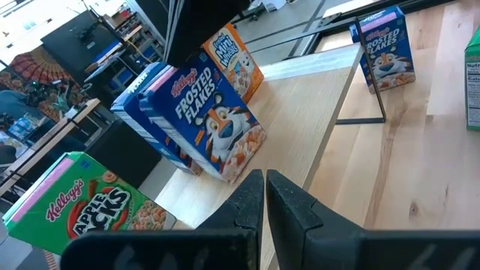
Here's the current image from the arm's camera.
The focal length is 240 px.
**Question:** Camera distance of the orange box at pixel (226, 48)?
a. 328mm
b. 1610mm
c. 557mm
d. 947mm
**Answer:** a

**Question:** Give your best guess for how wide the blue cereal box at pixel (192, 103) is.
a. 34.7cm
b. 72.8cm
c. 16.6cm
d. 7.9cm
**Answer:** d

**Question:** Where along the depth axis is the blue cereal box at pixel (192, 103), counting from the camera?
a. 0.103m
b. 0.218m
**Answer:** b

